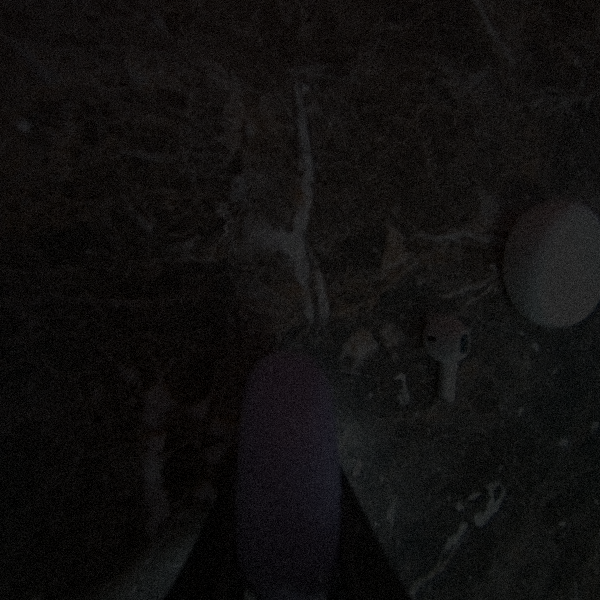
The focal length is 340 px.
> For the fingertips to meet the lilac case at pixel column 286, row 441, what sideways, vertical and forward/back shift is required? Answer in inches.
Right by 0.1 inches, up by 1.1 inches and back by 0.4 inches
